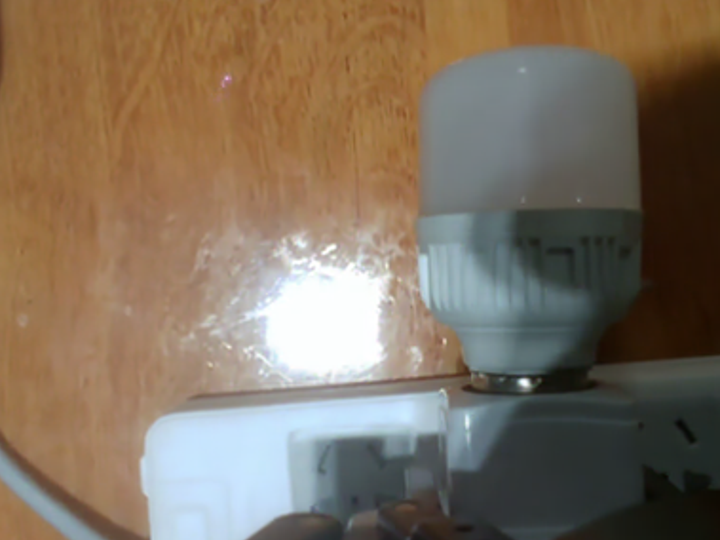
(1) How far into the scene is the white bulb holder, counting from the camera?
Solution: ~6.7 inches
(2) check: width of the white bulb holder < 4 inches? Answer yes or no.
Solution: Yes
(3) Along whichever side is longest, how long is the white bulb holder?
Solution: ~2.6 inches
